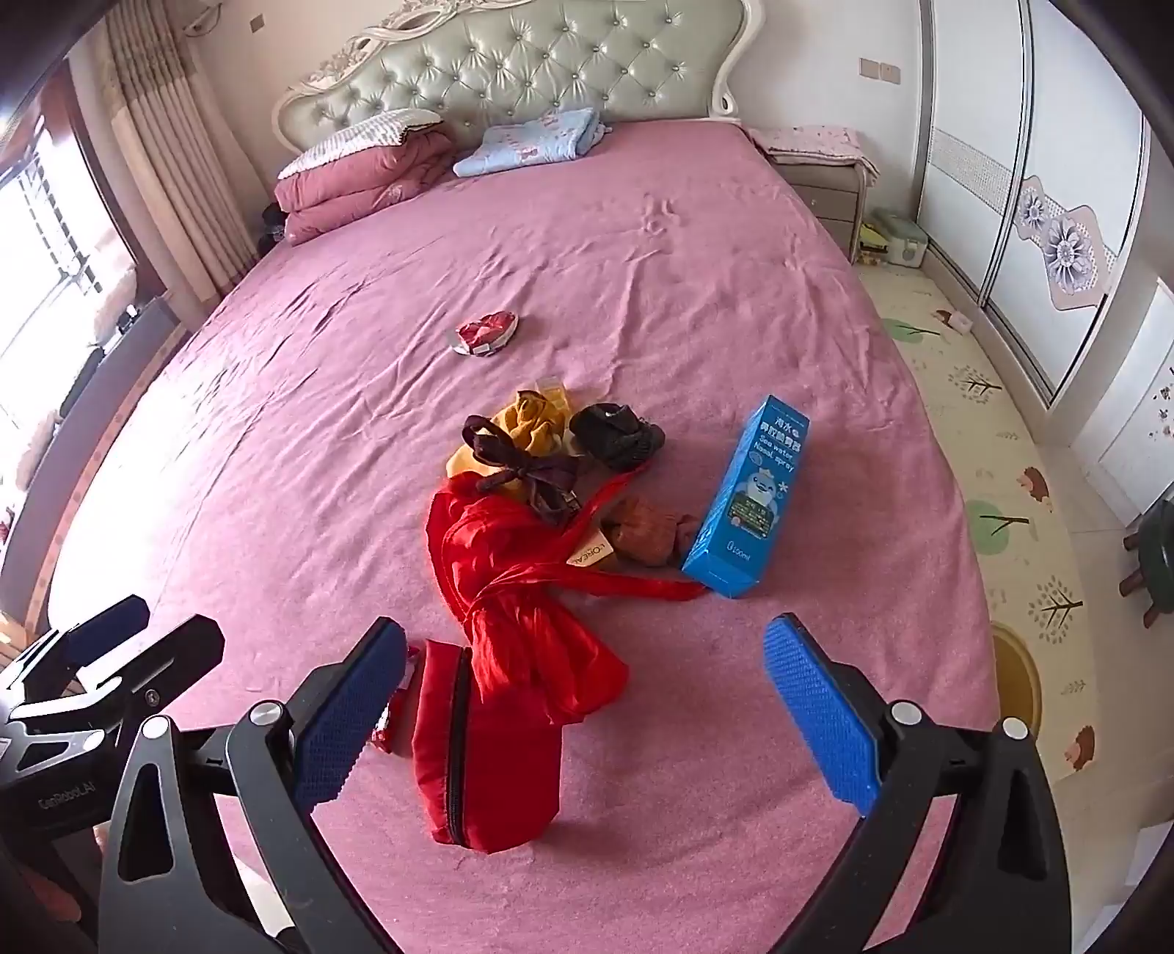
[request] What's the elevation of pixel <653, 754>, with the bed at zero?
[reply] 0.0 inches
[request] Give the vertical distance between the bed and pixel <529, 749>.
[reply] 1.5 inches
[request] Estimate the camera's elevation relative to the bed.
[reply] 13.1 inches
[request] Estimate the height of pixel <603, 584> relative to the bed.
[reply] 1.1 inches
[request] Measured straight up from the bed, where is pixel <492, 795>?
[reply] 1.9 inches
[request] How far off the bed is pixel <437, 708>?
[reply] 2.5 inches
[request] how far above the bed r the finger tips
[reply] 8.2 inches
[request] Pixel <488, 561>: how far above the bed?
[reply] 1.4 inches
